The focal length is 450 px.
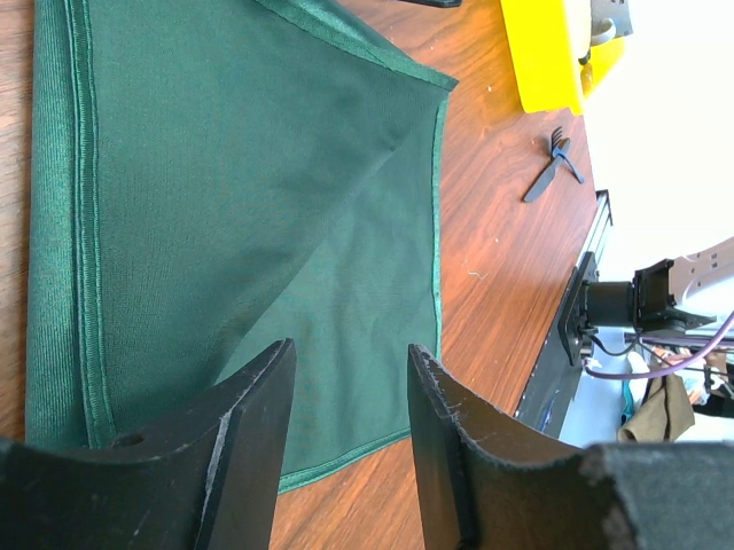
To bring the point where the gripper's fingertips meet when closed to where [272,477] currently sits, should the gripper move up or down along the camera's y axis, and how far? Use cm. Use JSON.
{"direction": "down", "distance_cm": 2.6}

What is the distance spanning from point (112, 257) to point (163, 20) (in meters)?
0.093

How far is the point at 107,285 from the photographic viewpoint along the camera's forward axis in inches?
5.85

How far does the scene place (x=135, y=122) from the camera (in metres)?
0.160

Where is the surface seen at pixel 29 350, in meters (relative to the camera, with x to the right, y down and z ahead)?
(-0.101, 0.021, 0.130)

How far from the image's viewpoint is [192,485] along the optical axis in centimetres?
6.2

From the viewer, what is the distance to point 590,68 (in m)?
0.551

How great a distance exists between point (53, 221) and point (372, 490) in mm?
212

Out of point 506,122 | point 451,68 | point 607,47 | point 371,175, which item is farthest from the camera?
point 607,47

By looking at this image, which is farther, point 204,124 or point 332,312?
point 332,312

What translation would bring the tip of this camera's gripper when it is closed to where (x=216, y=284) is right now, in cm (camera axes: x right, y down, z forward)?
(-5.7, -2.2, 3.6)

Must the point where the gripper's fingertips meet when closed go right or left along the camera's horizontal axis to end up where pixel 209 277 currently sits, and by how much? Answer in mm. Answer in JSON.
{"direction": "left", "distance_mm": 59}

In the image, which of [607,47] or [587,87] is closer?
[587,87]

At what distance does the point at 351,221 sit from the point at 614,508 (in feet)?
0.748

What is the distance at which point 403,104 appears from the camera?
11.66 inches

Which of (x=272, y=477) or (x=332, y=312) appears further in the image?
(x=332, y=312)

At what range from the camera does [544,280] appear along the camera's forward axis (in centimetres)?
52.4

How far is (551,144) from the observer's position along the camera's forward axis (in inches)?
22.14

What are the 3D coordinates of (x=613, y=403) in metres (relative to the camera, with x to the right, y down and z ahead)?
(0.426, 0.224, 0.792)

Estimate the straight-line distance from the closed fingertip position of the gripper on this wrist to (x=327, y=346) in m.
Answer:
0.088

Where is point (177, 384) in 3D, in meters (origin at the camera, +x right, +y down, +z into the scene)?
(-0.073, 0.039, 0.164)

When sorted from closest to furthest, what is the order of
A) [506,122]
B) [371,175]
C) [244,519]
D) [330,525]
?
[244,519] → [330,525] → [371,175] → [506,122]

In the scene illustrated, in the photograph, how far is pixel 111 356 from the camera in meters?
0.146

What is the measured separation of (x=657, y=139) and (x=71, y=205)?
2.788 ft

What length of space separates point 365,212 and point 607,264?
699mm

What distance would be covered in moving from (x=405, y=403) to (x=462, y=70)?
0.896 feet

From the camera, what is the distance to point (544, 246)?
0.528 m
